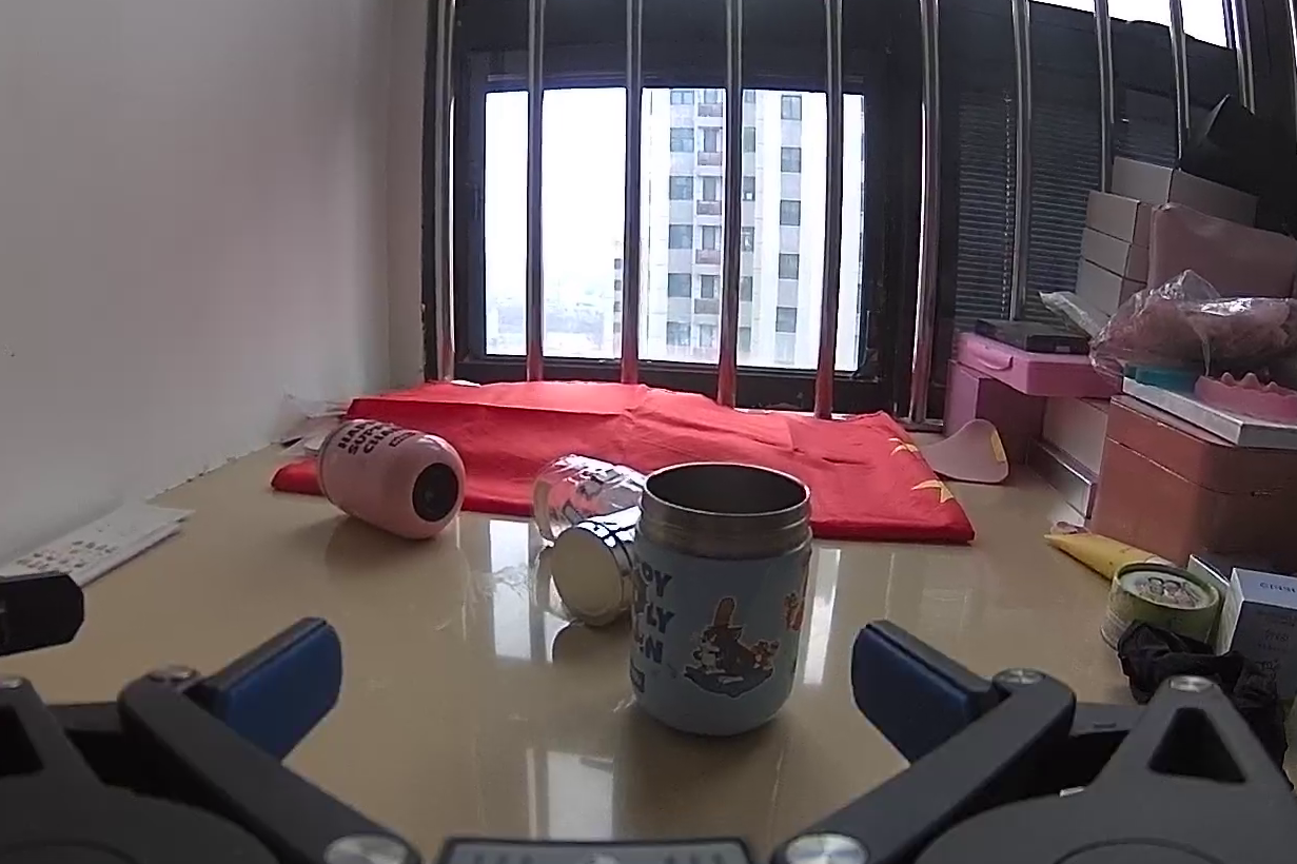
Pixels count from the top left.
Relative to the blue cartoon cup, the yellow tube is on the right in the image.
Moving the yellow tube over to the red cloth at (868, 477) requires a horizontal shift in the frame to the left.
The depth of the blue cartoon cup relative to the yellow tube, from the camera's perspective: closer.
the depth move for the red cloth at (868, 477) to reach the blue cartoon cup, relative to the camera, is closer
